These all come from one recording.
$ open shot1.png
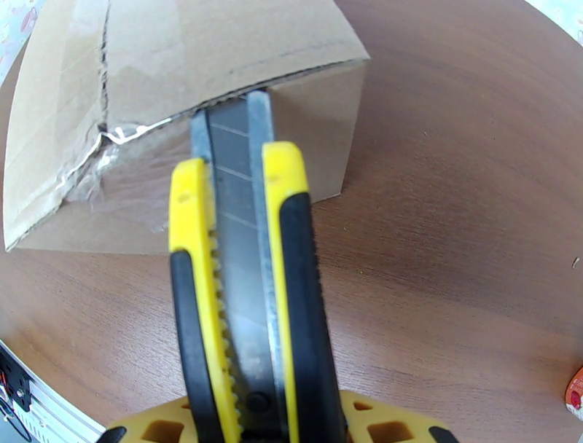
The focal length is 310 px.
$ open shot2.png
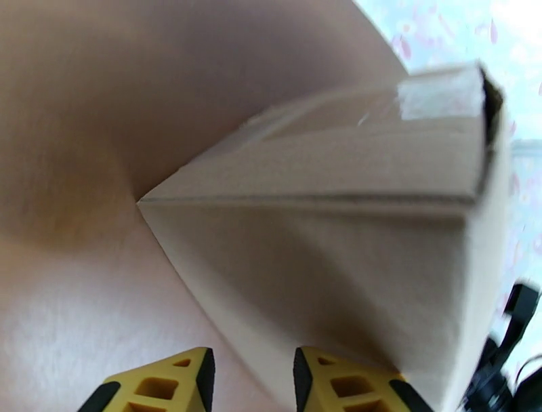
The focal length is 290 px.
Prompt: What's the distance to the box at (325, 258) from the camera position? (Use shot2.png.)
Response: 6cm or so.

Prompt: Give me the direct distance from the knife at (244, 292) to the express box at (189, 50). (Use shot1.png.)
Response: I'd say 7cm.

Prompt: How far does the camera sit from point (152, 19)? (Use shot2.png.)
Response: 15cm.

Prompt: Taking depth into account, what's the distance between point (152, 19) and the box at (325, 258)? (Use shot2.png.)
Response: They're about 19cm apart.

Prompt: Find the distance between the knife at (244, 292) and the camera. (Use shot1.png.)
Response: It's about 6cm away.

